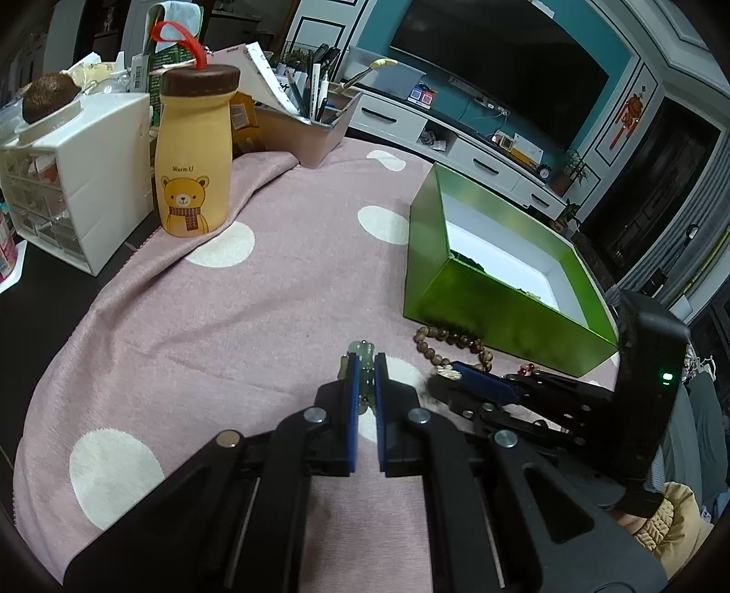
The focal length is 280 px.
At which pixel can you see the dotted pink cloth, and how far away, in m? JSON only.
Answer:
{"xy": [227, 310], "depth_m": 0.179}

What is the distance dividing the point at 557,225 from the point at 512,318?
2.655m

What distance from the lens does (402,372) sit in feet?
0.660

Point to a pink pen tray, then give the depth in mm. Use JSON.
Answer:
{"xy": [305, 122], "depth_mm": 294}

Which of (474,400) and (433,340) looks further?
(433,340)

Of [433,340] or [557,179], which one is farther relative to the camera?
[557,179]

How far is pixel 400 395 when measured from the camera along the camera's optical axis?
92 mm

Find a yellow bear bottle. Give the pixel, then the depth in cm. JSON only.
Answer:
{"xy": [194, 154], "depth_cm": 15.9}

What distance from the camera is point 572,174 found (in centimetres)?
184.9

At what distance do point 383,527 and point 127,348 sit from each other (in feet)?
0.639

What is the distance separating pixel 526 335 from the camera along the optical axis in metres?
0.232

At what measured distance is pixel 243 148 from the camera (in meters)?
0.294

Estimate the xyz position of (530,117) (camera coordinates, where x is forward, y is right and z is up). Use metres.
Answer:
(1.602, 1.297, 1.337)

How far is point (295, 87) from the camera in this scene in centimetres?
29.1

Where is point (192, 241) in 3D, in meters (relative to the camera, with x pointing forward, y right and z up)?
(0.193, -0.139, 0.039)

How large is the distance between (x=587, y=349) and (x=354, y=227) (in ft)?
0.974

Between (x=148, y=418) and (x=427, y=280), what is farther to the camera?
(x=427, y=280)

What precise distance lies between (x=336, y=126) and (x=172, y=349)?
33.0cm

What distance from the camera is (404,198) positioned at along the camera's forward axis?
385mm

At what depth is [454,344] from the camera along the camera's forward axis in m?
0.239
